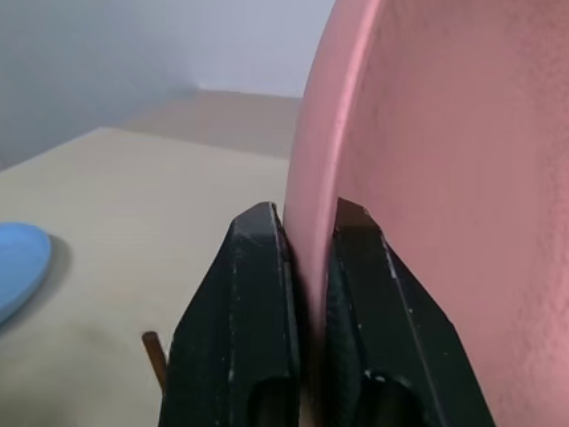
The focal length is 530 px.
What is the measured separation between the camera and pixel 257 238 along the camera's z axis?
0.239ft

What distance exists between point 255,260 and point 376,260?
0.016 m

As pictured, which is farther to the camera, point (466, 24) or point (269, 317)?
point (466, 24)

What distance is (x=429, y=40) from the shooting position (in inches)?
5.02

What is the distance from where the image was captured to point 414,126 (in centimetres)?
12.7

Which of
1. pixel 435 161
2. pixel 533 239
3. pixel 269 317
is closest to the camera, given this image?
pixel 269 317

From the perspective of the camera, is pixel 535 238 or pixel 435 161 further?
pixel 535 238

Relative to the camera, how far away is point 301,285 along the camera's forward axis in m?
0.074

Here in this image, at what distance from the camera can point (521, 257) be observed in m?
0.186

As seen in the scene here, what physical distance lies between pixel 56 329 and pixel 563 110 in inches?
14.93

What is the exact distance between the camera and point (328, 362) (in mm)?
70

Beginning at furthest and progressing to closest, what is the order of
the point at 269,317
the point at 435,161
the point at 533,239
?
the point at 533,239, the point at 435,161, the point at 269,317

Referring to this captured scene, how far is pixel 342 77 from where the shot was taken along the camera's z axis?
70 millimetres

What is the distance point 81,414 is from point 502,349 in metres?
0.259

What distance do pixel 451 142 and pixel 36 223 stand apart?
562 millimetres

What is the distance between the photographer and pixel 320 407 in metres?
0.072

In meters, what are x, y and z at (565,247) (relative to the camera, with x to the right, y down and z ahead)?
(0.102, 0.012, 0.199)

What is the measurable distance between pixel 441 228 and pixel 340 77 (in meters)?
0.085

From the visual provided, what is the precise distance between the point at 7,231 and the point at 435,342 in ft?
1.839

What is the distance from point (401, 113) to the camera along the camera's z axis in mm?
123

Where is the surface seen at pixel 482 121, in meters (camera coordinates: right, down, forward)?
(0.057, -0.027, 0.155)

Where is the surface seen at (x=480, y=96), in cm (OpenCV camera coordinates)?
(5.6, -3.4, 15.3)

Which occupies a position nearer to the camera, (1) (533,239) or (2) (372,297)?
(2) (372,297)
